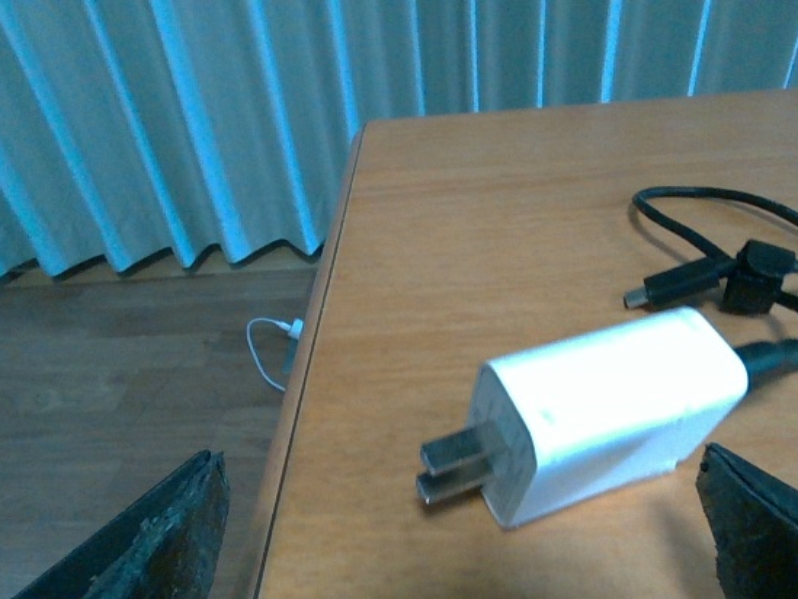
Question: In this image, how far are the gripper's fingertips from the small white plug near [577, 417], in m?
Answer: Distance is 0.026 m.

